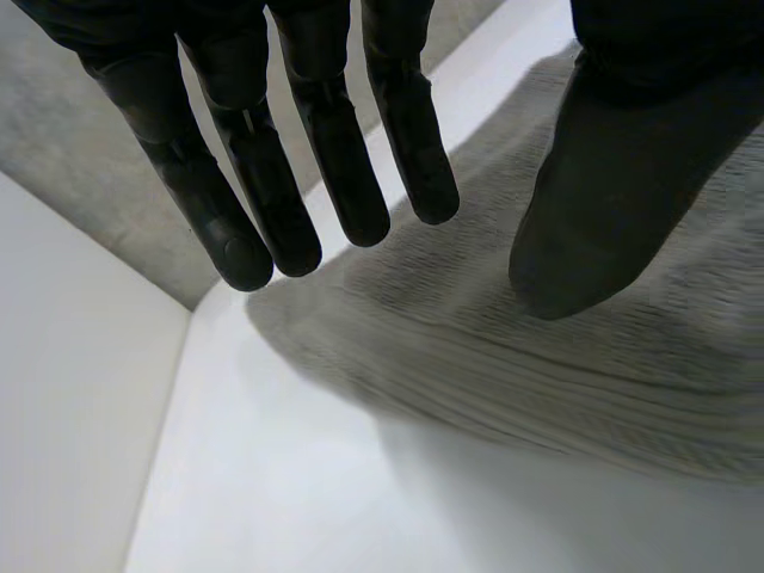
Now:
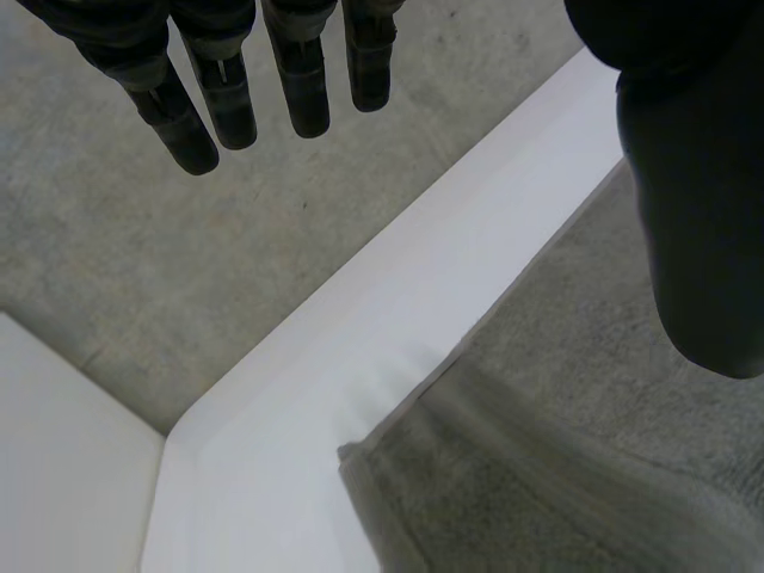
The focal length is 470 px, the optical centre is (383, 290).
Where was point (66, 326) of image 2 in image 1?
[92, 209]
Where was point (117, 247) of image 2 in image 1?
[129, 132]
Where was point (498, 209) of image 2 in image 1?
[499, 83]
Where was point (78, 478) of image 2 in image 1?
[108, 341]
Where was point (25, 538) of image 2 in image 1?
[64, 384]
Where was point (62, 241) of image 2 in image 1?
[76, 126]
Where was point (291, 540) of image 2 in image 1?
[269, 394]
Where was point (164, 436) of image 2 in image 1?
[190, 311]
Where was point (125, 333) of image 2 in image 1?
[147, 216]
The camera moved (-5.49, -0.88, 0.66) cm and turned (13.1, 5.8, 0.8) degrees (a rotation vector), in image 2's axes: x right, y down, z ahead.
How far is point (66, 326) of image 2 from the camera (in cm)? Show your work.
Match in image 1: (92, 209)
Lens distortion: small
Corrected for the turn = (92, 209) rotated by (-13.1, -5.8, -0.8) degrees = (25, 320)
Disparity in x = 25 - 66 = -41 px
Pixels from centre = 25 - 383 = -358 px
Depth = (focal length * move right - pixels from centre * move ahead) / disparity = (470 * (-5.49) - (-358) * 0.66) / (-41) = (-2580.3 - (-236.28)) / (-41) = -2344.02 / (-41) = 57.2 cm
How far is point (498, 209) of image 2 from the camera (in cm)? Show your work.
Match in image 1: (499, 83)
Lens distortion: small
Corrected for the turn = (499, 83) rotated by (-13.1, -5.8, -0.8) degrees = (441, 203)
Disparity in x = 441 - 498 = -57 px
Pixels from centre = 441 - 383 = 58 px
Depth = (focal length * move right - pixels from centre * move ahead) / disparity = (470 * (-5.49) - 58 * 0.66) / (-57) = (-2580.3 - 38.28) / (-57) = -2618.58 / (-57) = 45.9 cm
